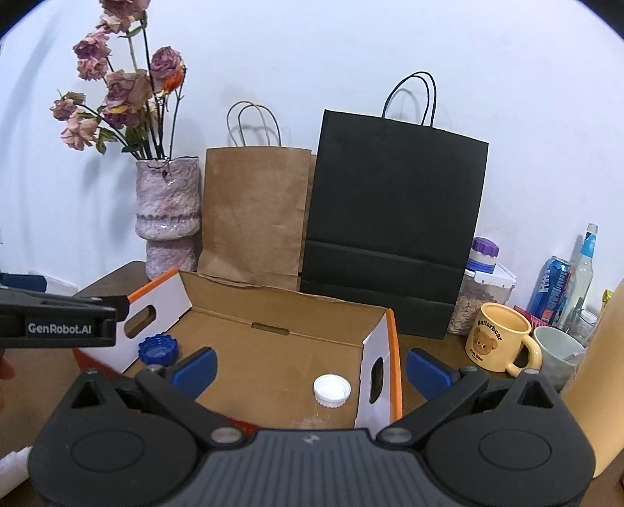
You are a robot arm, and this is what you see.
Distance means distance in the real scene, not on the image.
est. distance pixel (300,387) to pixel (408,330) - 22.4 cm
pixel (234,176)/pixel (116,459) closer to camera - pixel (116,459)
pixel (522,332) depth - 34.3 cm
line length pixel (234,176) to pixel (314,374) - 36.0 cm
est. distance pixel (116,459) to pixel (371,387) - 29.4 cm
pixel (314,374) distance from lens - 35.3 cm
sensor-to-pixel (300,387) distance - 32.9 cm
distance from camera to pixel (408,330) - 46.3 cm
